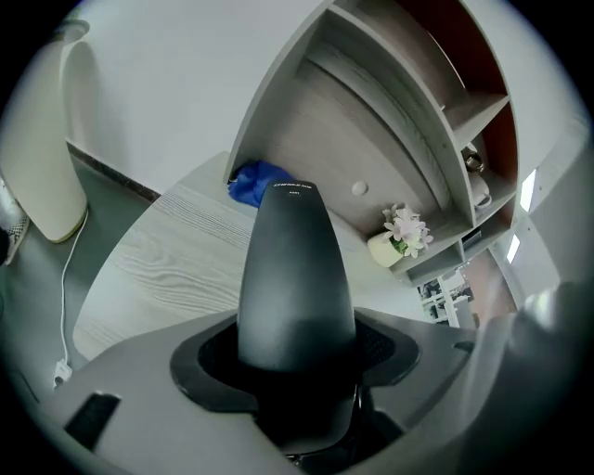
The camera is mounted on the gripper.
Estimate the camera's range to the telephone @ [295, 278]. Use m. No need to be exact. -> 0.08
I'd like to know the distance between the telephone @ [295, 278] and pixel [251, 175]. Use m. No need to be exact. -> 0.24
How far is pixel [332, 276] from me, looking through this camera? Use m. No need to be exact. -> 0.08
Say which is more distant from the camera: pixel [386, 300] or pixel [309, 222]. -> pixel [386, 300]
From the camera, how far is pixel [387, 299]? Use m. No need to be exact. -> 0.36
